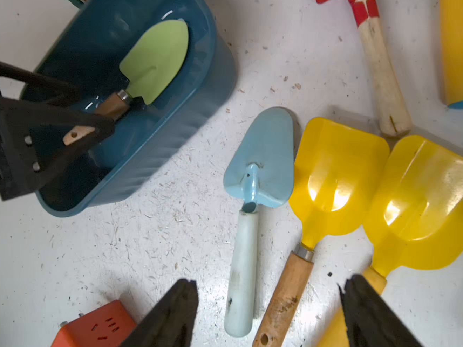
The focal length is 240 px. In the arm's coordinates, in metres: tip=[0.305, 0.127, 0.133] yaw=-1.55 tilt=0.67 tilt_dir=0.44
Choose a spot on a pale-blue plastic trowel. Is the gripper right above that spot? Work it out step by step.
Pale-blue plastic trowel: pixel (260, 171)
Spot straight below the gripper: (307, 240)
Gap right in the picture ≈ -0.037 m
Gap up in the picture ≈ 0.056 m
Picture right, in the arm's axes = (cos(yaw), sin(yaw)) = (cos(-1.55), sin(-1.55)) = (0.021, -1.000)
Picture up, in the arm's axes = (-sin(yaw), cos(yaw)) = (1.000, 0.021)
Move = gap right * picture right + gap up * picture up = -0.037 * (0.021, -1.000) + 0.056 * (1.000, 0.021) = (0.055, 0.038) m
Goal = tip + move = (0.305, 0.127) + (0.055, 0.038) = (0.360, 0.165) m
Distance to move = sqrt(0.055^2 + 0.038^2) = 0.067 m
Lined up (within 0.02 m)? 0.067 >= 0.02, so no
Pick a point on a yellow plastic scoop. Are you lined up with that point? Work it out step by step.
Yellow plastic scoop: pixel (342, 156)
Spot straight below the gripper: (307, 240)
Gap right in the picture ≈ 0.031 m
Gap up in the picture ≈ 0.066 m
Picture right, in the arm's axes = (cos(yaw), sin(yaw)) = (cos(-1.55), sin(-1.55)) = (0.021, -1.000)
Picture up, in the arm's axes = (-sin(yaw), cos(yaw)) = (1.000, 0.021)
Move = gap right * picture right + gap up * picture up = 0.031 * (0.021, -1.000) + 0.066 * (1.000, 0.021) = (0.067, -0.030) m
Goal = tip + move = (0.305, 0.127) + (0.067, -0.030) = (0.372, 0.097) m
Distance to move = sqrt(0.067^2 + (-0.030)^2) = 0.073 m
Lined up (within 0.02 m)? 0.073 >= 0.02, so no
